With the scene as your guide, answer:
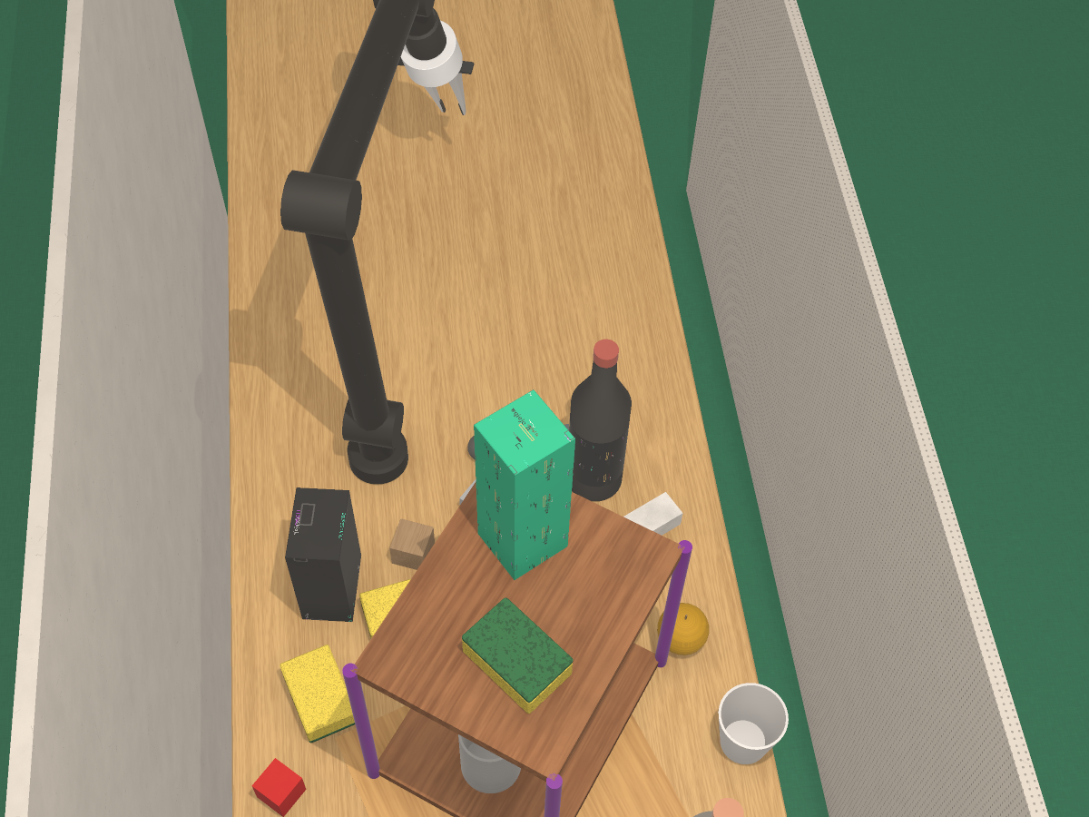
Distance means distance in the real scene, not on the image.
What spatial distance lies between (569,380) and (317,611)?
1.614 feet

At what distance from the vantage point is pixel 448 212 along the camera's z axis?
7.344 ft

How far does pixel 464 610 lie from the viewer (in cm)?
153.9

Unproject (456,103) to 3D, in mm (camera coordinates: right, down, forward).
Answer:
(-141, -491, 2363)

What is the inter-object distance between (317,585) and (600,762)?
40.2 cm

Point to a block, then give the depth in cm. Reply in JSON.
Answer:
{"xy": [657, 515], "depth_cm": 192.7}

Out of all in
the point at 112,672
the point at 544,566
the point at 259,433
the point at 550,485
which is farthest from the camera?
the point at 259,433

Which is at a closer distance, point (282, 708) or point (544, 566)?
point (544, 566)

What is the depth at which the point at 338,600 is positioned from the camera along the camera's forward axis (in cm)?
181.6

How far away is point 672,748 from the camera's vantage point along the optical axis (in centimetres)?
178.7

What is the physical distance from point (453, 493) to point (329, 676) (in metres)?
0.31

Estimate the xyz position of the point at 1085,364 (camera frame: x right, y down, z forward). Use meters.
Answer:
(1.135, -0.092, 3.080)

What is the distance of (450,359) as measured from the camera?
209.2cm

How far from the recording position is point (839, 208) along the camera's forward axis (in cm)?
215.9

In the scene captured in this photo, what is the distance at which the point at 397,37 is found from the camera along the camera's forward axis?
170.8cm

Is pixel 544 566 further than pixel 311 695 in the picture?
No

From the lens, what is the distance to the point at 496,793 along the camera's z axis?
5.694 feet

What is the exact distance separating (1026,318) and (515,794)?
6.171 feet
